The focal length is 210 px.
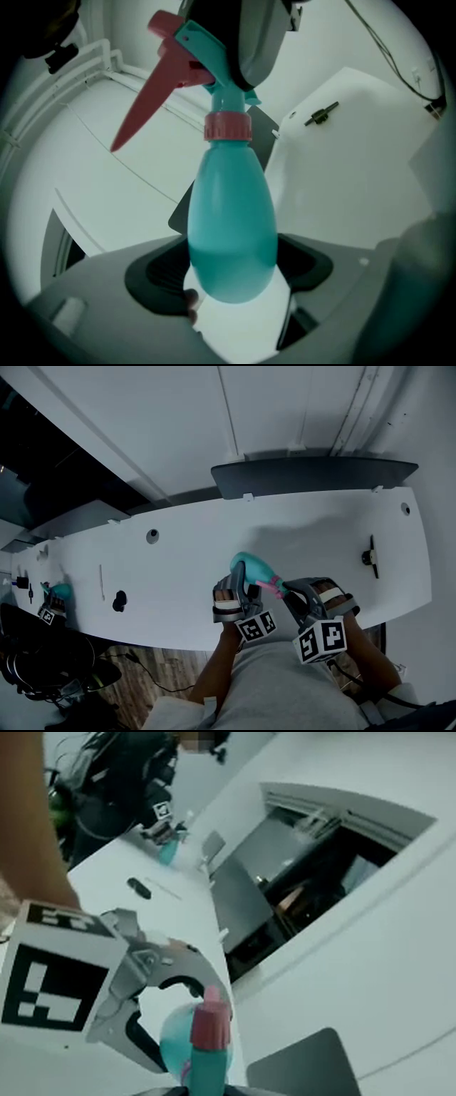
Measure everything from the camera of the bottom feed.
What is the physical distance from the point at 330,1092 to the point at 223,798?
2.536 metres

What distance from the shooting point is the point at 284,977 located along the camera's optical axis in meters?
0.772

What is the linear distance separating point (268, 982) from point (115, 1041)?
73.1 cm

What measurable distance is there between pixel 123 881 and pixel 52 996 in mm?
644

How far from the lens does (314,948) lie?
75.0 cm

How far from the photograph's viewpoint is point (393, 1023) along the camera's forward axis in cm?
43.6

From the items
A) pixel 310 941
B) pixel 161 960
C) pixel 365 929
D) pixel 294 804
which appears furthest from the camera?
pixel 294 804

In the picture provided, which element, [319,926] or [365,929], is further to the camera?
[319,926]

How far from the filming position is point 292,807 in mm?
1841

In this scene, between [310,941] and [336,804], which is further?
[336,804]

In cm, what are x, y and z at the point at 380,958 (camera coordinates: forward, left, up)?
(57.2, -47.2, -10.8)

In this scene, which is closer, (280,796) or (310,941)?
(310,941)

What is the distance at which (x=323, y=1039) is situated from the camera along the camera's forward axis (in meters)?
0.336

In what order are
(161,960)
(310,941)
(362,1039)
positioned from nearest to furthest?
(161,960) < (362,1039) < (310,941)

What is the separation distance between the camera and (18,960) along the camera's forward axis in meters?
0.083

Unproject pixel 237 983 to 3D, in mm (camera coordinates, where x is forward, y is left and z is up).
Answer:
(893, -47, -304)

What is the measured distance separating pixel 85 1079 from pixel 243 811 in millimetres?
2588

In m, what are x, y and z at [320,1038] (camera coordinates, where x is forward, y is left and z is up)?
(0.341, -0.188, -0.228)

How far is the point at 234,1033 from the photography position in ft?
1.701

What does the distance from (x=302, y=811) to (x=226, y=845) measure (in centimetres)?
101.2

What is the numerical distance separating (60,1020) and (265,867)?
6.168 ft

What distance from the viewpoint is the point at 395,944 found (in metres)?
0.562

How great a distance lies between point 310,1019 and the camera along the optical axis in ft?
1.979
